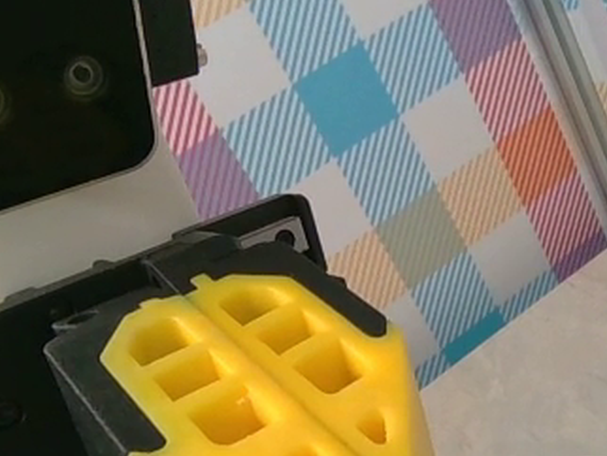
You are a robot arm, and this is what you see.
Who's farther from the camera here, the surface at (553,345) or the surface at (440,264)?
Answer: the surface at (440,264)
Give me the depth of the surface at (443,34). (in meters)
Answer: 0.802 metres
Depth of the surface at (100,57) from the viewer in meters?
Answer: 0.145 metres
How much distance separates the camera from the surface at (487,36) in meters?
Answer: 0.819 metres
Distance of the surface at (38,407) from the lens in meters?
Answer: 0.149 metres
